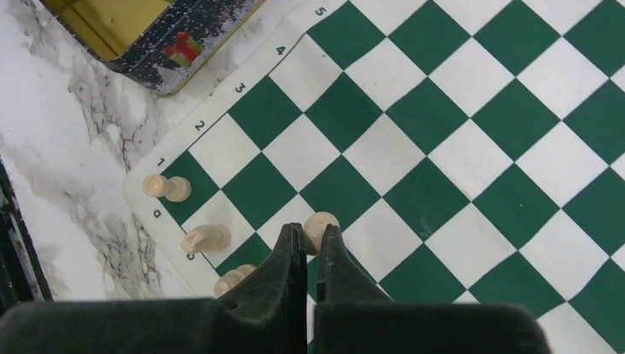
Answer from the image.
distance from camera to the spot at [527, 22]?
approximately 22.3 centimeters
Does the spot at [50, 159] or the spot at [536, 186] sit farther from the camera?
the spot at [50, 159]
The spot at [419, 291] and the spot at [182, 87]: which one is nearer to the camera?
the spot at [419, 291]
